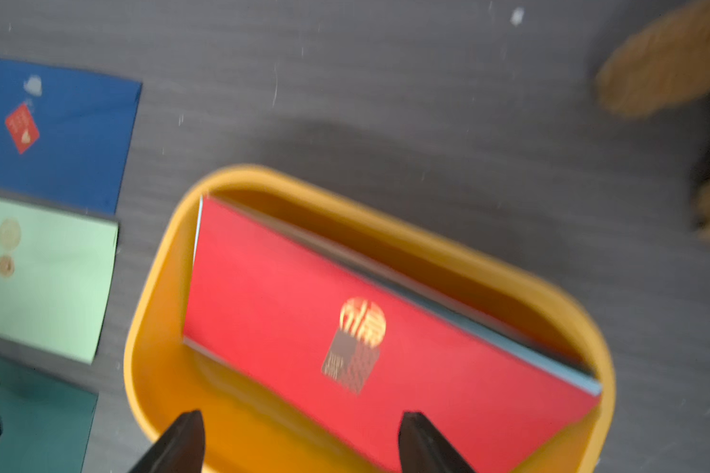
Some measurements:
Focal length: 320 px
Q: How far across, left or right, is the red envelope at pixel column 277, row 313 from the jaws, in cm? No need to be exact. Positive means left.
A: 2
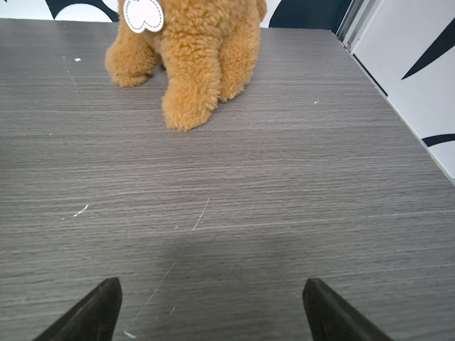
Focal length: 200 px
Q: How far across, left or right, is the brown teddy bear from the jaws, in cm? No need to be exact. Use signs: + is left.
A: 2
